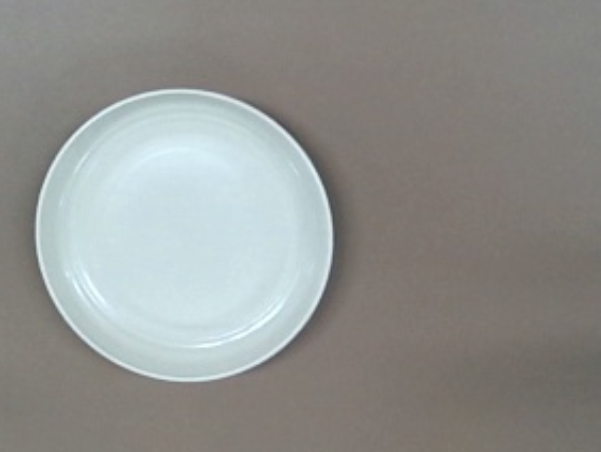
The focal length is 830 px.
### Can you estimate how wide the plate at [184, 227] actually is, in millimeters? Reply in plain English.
The physical width of the plate at [184, 227] comes out to 198mm.

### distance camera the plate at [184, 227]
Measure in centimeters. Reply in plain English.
Looking through the camera, the plate at [184, 227] is about 56.5cm away.

